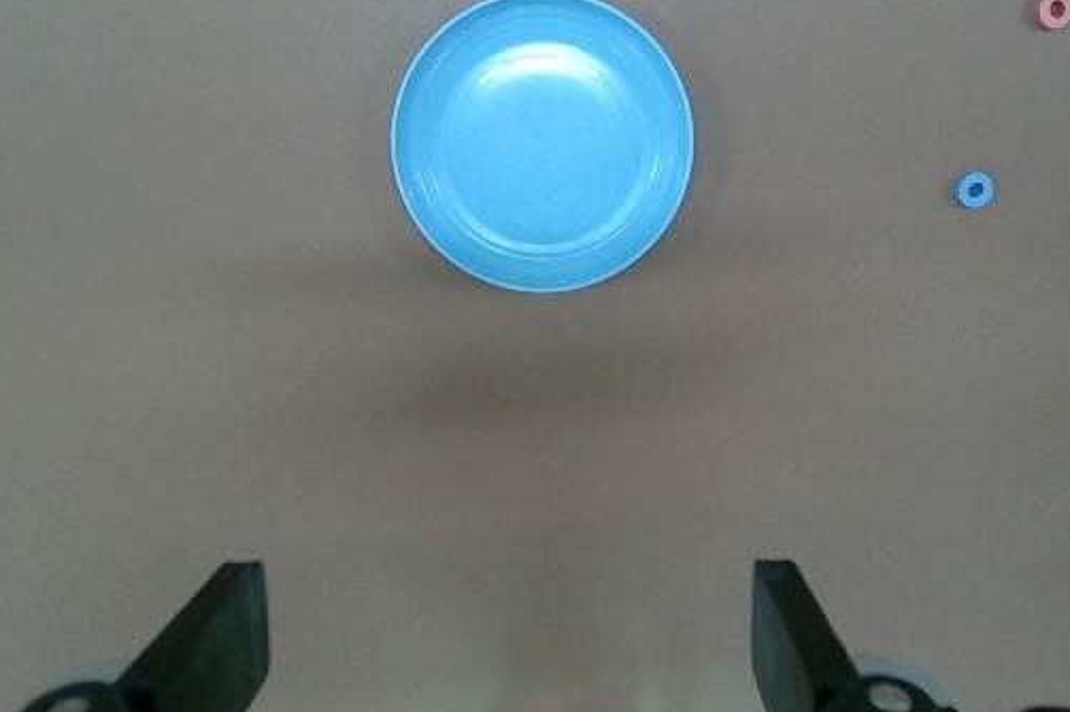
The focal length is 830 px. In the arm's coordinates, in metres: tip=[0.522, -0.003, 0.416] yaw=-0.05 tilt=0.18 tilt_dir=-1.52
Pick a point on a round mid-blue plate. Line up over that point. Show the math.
Round mid-blue plate: pixel (541, 124)
Going straight down, the gripper lands at: (536, 195)
Error right in the picture ≈ 0.005 m
Error up in the picture ≈ 0.047 m
Picture right, in the arm's axes = (cos(yaw), sin(yaw)) = (cos(-0.05), sin(-0.05)) = (0.999, -0.050)
Picture up, in the arm's axes = (-sin(yaw), cos(yaw)) = (0.050, 0.999)
Move = error right * picture right + error up * picture up = 0.005 * (0.999, -0.050) + 0.047 * (0.050, 0.999) = (0.007, 0.047) m
New position = tip + move = (0.522, -0.003) + (0.007, 0.047) = (0.529, 0.044) m
Distance to move = sqrt(0.007^2 + 0.047^2) = 0.048 m
Lined up before moving (within 0.02 m)? 0.048 >= 0.02, so no
